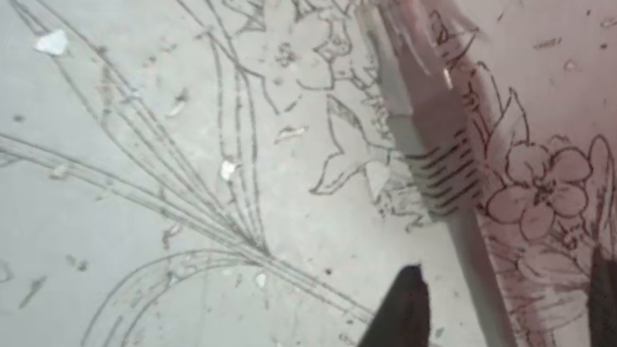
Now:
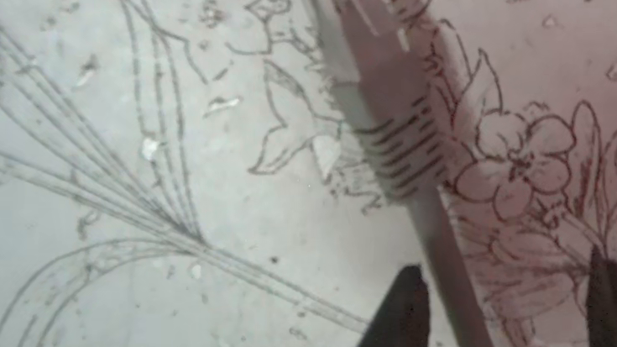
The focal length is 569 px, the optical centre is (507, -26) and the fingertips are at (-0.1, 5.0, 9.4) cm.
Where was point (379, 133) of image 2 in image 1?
[427, 158]
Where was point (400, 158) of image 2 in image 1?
[444, 181]
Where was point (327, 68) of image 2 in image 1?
[383, 102]
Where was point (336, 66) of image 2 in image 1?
[392, 101]
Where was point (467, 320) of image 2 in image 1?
[498, 332]
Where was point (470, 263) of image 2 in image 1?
[500, 279]
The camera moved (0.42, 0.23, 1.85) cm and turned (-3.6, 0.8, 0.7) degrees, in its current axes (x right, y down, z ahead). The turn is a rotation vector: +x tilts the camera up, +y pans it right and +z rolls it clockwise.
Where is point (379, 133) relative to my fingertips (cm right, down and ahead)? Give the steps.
Match in image 1: (427, 158)
Lens distortion: small
Corrected for the turn = (427, 158) rotated by (3.6, -0.8, -0.7) degrees = (422, 121)
Parallax in x = 422 - 379 = 43 px
Pixels from centre = 422 - 507 = -85 px
Depth = (focal length × move right - pixels from centre × move ahead) / parallax = (569 × 0.42 - (-85) × 1.85) / 43 = (238.98 - (-157.25)) / 43 = 396.23 / 43 = 9.2 cm
Right of the camera ≈ -2.1 cm
Down from the camera ≈ 2.4 cm
Offset = (right, down, depth) - fingertips = (-2.1, 2.4, 9.2) - (-0.1, 5.0, 9.4) = (-2.0, -2.6, -0.2) cm
Between the fingers? no
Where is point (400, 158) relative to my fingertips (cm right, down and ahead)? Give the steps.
Match in image 1: (444, 181)
Lens distortion: small
Corrected for the turn = (444, 181) rotated by (3.6, -0.8, -0.7) degrees = (440, 142)
Parallax in x = 440 - 400 = 40 px
Pixels from centre = 440 - 507 = -67 px
Depth = (focal length × move right - pixels from centre × move ahead) / parallax = (569 × 0.42 - (-67) × 1.85) / 40 = (238.98 - (-123.95)) / 40 = 362.93 / 40 = 9.1 cm
Right of the camera ≈ -1.7 cm
Down from the camera ≈ 2.7 cm
Offset = (right, down, depth) - fingertips = (-1.7, 2.7, 9.1) - (-0.1, 5.0, 9.4) = (-1.6, -2.3, -0.3) cm
Between the fingers? no
